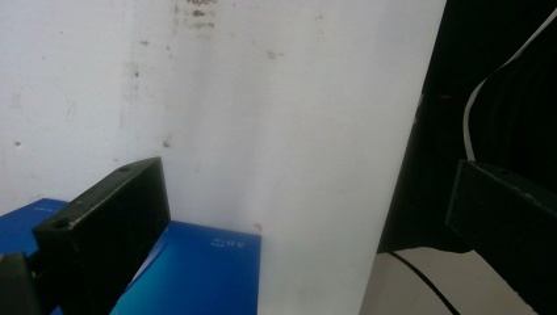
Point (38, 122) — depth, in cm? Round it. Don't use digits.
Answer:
Twenty-nine centimetres.
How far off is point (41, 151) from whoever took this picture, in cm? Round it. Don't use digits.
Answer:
Thirty centimetres.
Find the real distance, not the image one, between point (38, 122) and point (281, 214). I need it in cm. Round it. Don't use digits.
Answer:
Twenty-seven centimetres.
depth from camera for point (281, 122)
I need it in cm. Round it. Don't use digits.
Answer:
Thirty centimetres.
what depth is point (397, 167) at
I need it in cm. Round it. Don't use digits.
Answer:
Thirty-one centimetres.
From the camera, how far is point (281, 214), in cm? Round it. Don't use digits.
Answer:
Thirty-two centimetres.
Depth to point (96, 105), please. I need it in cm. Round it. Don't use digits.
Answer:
Twenty-nine centimetres.
